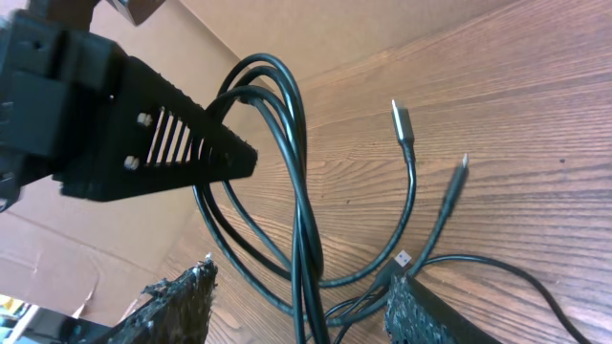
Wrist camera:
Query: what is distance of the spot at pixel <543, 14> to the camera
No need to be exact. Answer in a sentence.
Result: Relative to the camera, the spot at pixel <543, 14> sits at a depth of 36 centimetres.
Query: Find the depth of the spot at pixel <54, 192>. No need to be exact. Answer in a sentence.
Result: From where the picture was taken, the spot at pixel <54, 192> is about 71 centimetres away.
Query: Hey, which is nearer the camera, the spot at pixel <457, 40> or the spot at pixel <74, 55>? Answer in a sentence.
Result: When the spot at pixel <457, 40> and the spot at pixel <74, 55> are compared by distance to the camera, the closer is the spot at pixel <74, 55>.
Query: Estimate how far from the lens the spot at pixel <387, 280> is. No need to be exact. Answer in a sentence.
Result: The distance between the lens and the spot at pixel <387, 280> is 32 centimetres.
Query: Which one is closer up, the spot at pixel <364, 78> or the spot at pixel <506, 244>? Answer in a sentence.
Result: Comparing the spot at pixel <364, 78> with the spot at pixel <506, 244>, the nearer to the camera is the spot at pixel <506, 244>.
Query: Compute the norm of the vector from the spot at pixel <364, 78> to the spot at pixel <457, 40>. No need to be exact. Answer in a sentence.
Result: The Euclidean distance from the spot at pixel <364, 78> to the spot at pixel <457, 40> measures 17 centimetres.
